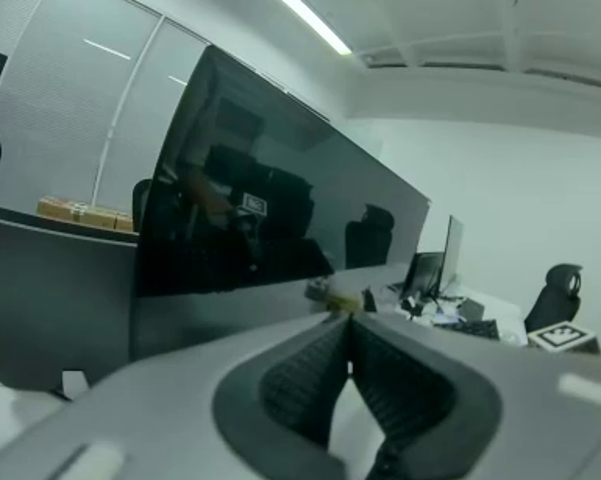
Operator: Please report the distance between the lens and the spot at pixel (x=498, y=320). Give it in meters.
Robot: 1.012 meters
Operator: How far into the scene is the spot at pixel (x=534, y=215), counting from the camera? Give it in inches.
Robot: 65.9 inches
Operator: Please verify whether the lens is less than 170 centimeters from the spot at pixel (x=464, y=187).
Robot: No
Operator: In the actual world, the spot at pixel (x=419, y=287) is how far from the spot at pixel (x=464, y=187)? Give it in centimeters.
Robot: 184.9 centimeters
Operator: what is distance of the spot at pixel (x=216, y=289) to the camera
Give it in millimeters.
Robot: 243 millimeters
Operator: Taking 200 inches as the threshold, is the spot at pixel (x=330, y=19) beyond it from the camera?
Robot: No
